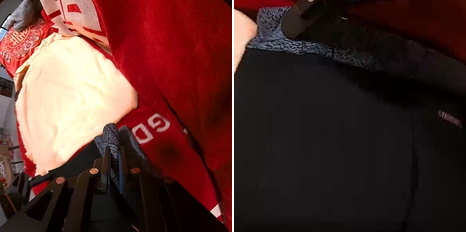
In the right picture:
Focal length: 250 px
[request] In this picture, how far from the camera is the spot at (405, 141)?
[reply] 17.6 cm
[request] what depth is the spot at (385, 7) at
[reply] 23.1 cm
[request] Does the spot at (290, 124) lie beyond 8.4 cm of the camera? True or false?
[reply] true
